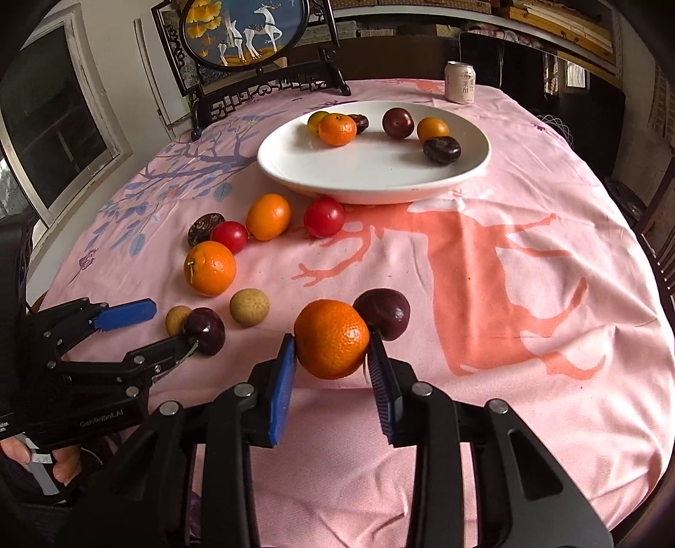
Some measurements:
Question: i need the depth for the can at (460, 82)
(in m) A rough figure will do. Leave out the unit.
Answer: 0.36

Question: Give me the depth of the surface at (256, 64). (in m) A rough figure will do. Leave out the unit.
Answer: 0.44

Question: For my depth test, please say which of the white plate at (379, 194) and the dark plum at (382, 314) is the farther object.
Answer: white plate

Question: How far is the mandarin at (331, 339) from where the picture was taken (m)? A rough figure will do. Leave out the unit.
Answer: 0.11

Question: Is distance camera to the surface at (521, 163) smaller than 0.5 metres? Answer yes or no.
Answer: Yes

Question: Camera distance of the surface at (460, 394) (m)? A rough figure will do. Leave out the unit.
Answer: 0.10

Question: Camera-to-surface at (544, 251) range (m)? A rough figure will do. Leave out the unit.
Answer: 0.16

